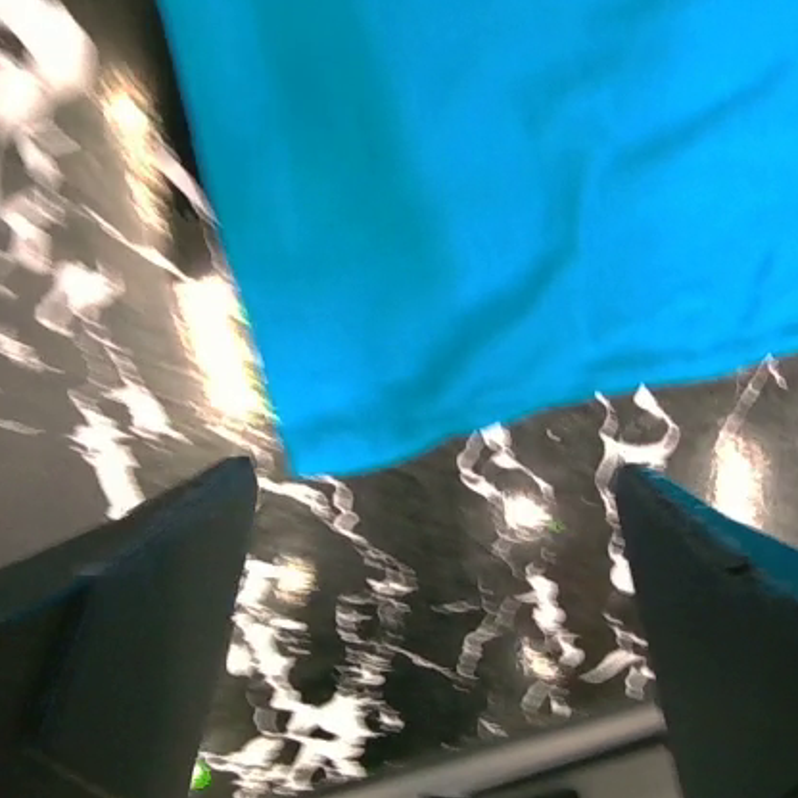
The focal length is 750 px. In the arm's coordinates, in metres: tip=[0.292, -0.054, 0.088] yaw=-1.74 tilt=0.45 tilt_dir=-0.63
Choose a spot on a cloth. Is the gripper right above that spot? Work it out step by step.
Cloth: pixel (538, 164)
Going straight down, the gripper lands at: (382, 336)
Gap right in the picture ≈ 0.043 m
Gap up in the picture ≈ 0.047 m
Picture right, in the arm's axes = (cos(yaw), sin(yaw)) = (cos(-1.74), sin(-1.74)) = (-0.168, -0.986)
Picture up, in the arm's axes = (-sin(yaw), cos(yaw)) = (0.986, -0.168)
Move = gap right × picture right + gap up × picture up = 0.043 × (-0.168, -0.986) + 0.047 × (0.986, -0.168) = (0.039, -0.050) m
New position = tip + move = (0.292, -0.054) + (0.039, -0.050) = (0.331, -0.104) m
Length of the move = √(0.039² + (-0.050)²) = 0.063 m
Lined up (within 0.02 m)? 0.063 ≥ 0.02, so no
